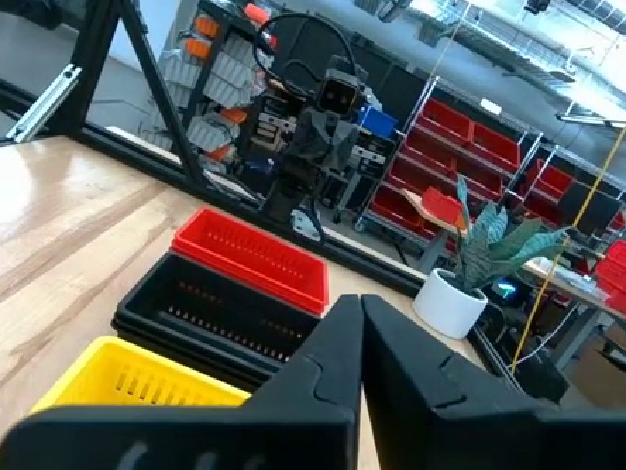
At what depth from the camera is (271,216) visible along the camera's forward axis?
750 mm

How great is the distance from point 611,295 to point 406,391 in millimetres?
3065

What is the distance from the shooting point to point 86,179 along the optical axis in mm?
592

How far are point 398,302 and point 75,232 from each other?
1.560ft

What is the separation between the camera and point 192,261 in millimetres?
378

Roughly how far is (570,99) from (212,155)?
3.360 metres

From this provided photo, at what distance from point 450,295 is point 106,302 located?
48.8 centimetres

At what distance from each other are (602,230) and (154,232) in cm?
420.3

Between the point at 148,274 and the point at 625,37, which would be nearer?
the point at 148,274

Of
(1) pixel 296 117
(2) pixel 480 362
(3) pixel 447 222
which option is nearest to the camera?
(1) pixel 296 117

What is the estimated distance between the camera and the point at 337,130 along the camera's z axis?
0.563 m

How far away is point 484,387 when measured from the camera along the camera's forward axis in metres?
0.062

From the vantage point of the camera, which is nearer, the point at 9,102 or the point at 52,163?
the point at 52,163

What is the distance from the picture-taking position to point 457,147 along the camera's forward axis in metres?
4.039

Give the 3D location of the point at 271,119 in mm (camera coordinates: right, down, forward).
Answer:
(-52, -144, 567)

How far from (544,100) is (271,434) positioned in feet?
16.044

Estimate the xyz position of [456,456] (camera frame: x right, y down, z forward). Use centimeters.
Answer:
(1.6, 2.5, 5.1)

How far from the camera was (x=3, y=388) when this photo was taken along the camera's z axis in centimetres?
26.9

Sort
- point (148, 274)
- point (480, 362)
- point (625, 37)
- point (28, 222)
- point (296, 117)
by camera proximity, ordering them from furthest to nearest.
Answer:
1. point (625, 37)
2. point (480, 362)
3. point (296, 117)
4. point (28, 222)
5. point (148, 274)

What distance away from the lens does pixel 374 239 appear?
365.5cm

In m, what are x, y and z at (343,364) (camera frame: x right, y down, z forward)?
(0.005, 0.020, 0.070)

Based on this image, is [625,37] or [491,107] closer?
[625,37]

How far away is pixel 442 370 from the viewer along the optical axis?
6.7 cm
